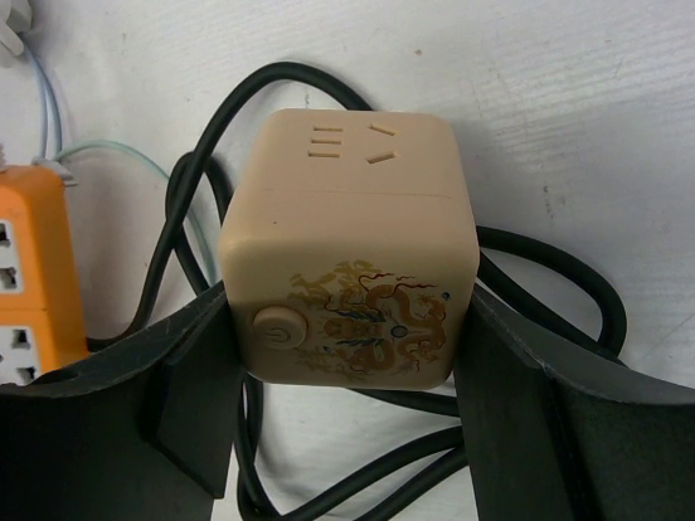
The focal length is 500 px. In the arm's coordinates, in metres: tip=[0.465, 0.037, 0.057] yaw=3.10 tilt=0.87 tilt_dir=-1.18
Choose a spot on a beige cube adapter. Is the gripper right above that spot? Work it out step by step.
Beige cube adapter: pixel (348, 251)
Going straight down, the gripper lands at: (349, 286)
Gap right in the image ≈ 0.019 m
Gap up in the image ≈ 0.018 m
Image right, in the arm's axes = (cos(yaw), sin(yaw)) = (cos(3.10), sin(3.10)) = (-0.999, 0.042)
Image up, in the arm's axes = (-sin(yaw), cos(yaw)) = (-0.042, -0.999)
Move = gap right × image right + gap up × image up = 0.019 × (-0.999, 0.042) + 0.018 × (-0.042, -0.999) = (-0.020, -0.017) m
Goal = tip + move = (0.465, 0.037) + (-0.020, -0.017) = (0.445, 0.020) m
Length of the move = √((-0.020)² + (-0.017)²) = 0.026 m
Lined up (within 0.02 m)? 0.026 ≥ 0.02, so no
